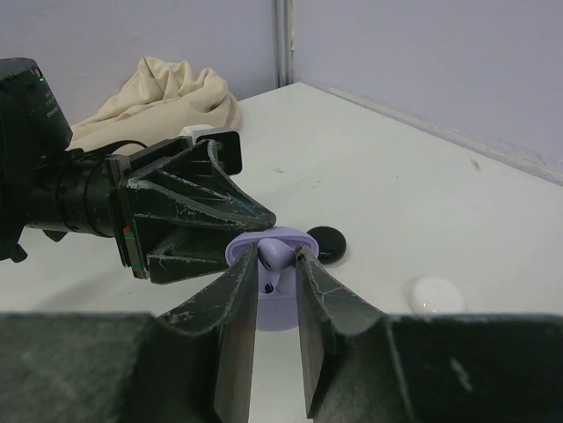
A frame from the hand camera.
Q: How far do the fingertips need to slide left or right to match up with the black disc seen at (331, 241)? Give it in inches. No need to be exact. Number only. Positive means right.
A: +2
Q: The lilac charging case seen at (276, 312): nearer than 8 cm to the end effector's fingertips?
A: yes
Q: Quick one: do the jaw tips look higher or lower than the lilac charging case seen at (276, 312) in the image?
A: higher
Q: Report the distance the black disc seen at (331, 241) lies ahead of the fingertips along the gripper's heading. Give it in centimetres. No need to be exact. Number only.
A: 13
